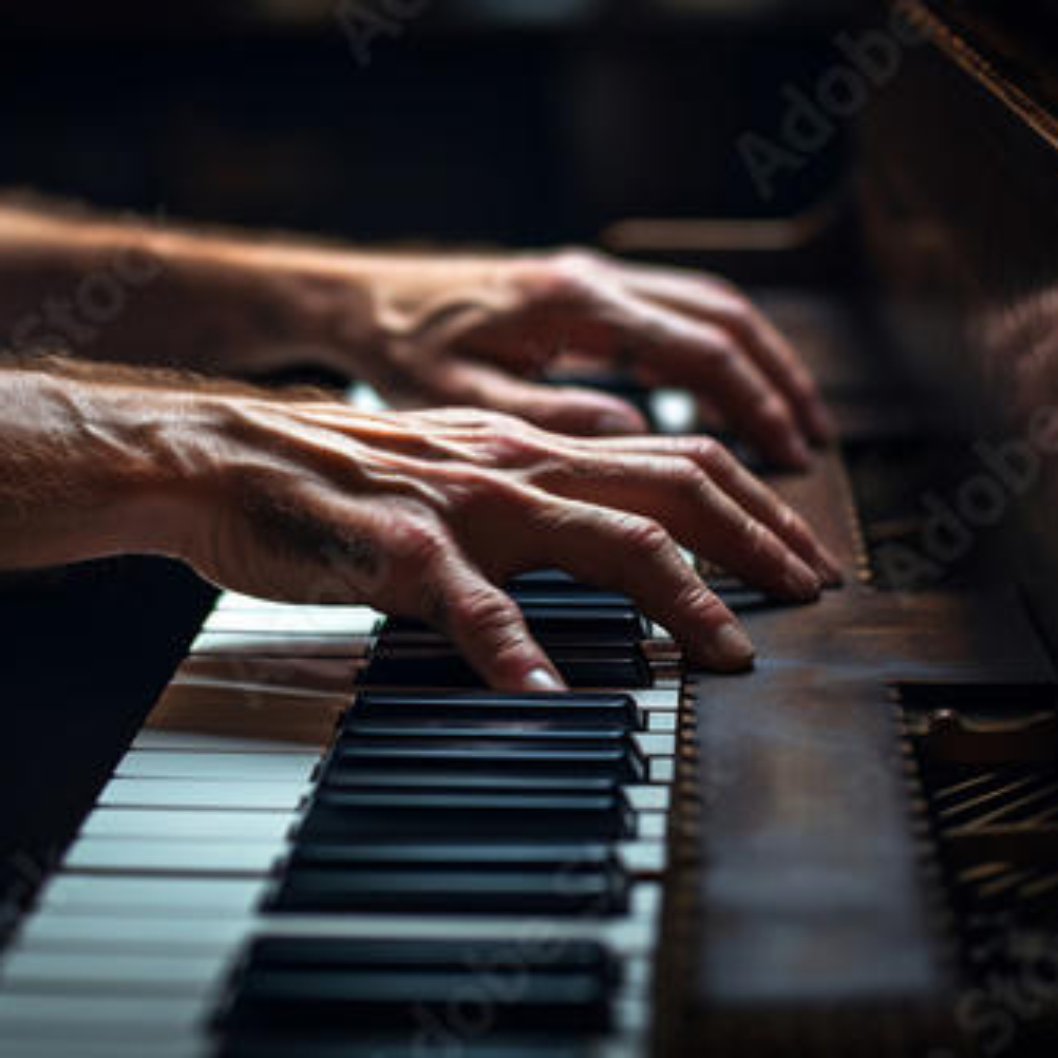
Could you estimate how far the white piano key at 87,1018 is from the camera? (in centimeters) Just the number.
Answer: 58.6
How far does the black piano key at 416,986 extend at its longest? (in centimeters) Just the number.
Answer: 9.0
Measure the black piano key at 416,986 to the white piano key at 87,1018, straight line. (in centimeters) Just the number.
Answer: 7.8
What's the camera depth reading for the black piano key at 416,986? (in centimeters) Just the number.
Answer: 59.0
